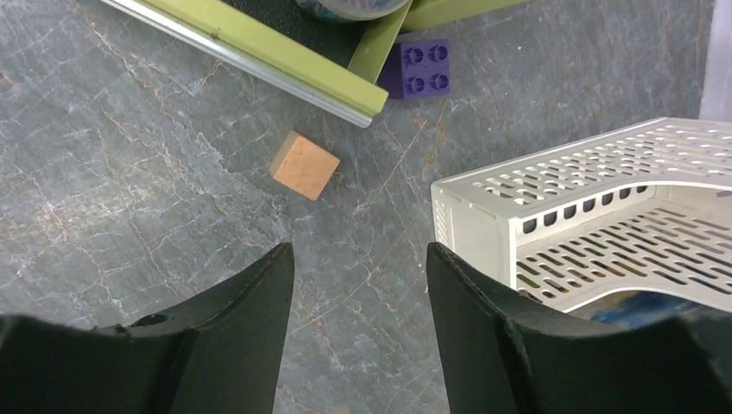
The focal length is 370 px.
From the camera's viewpoint, on which side of the purple brick at x=415, y=73 is the wooden block at x=303, y=166 located: right or left?
left
A curtain drawn sideways across the camera's view hides the wooden block at x=303, y=166 sooner than the purple brick at x=415, y=73. Was it drawn from the right or left?
left
